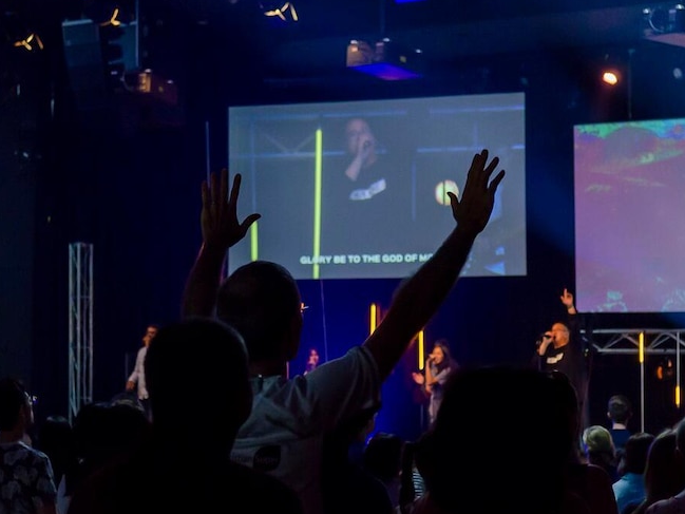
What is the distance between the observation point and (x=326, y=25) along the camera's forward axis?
1119cm

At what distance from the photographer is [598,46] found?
1136 centimetres

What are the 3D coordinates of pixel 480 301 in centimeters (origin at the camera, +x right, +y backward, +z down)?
(138, -1166, 44)

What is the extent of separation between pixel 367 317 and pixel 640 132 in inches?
133

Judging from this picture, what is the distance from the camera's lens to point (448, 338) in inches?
464

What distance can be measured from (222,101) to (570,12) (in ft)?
12.6

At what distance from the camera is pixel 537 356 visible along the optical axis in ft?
34.3

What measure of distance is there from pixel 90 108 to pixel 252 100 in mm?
1866

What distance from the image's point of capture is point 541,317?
11295 mm

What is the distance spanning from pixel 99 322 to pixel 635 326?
18.1 feet

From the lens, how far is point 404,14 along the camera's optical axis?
1071cm

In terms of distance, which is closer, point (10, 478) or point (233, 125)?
point (10, 478)

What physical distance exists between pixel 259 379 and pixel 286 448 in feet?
0.39

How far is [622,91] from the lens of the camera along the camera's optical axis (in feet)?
36.6

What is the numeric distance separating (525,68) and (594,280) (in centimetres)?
226

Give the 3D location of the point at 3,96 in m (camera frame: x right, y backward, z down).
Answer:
(-3.39, -11.68, -1.61)

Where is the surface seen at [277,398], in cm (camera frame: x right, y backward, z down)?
(-10, -175, 21)

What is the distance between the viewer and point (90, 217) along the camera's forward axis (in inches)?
480

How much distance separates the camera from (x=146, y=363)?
146cm
